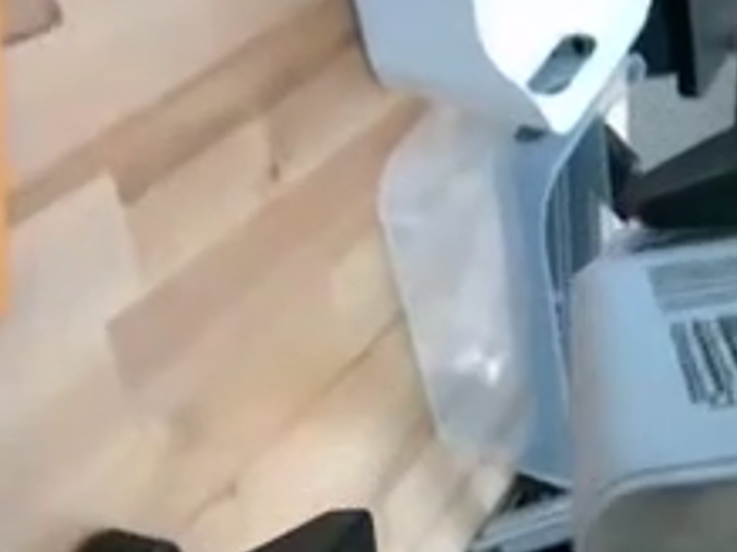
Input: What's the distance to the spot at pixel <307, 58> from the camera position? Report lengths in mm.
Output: 432
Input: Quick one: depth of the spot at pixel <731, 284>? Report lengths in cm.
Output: 11.1
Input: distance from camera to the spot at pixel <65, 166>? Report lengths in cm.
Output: 34.2
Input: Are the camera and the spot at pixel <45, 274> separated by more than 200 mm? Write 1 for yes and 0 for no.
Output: 1
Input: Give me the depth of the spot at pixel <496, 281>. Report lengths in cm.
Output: 49.7
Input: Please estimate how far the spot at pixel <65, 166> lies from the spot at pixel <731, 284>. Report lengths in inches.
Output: 10.3
